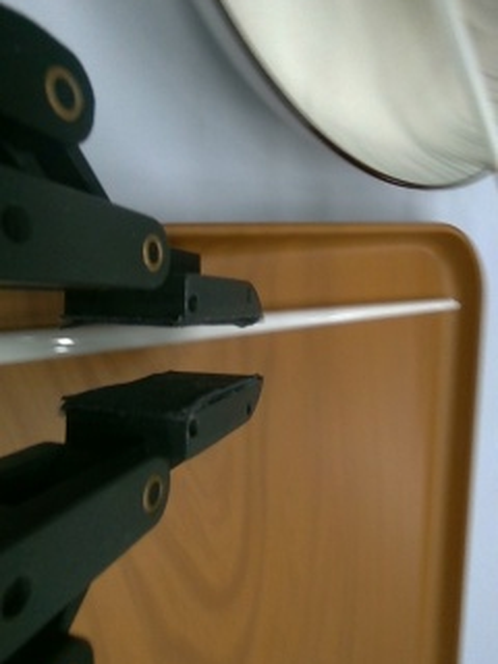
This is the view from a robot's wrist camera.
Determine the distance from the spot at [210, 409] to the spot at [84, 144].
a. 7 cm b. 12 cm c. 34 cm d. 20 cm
a
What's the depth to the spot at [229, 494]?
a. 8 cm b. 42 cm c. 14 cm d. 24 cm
c
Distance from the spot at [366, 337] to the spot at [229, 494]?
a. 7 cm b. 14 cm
a
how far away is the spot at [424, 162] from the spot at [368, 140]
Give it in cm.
2 cm
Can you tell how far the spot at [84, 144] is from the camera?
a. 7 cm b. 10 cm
b
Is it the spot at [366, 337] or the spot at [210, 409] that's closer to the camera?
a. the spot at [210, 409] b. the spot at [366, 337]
a
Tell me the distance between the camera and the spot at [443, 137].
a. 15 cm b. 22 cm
a
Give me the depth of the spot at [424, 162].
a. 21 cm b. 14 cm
b
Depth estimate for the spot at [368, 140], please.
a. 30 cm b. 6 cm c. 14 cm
c
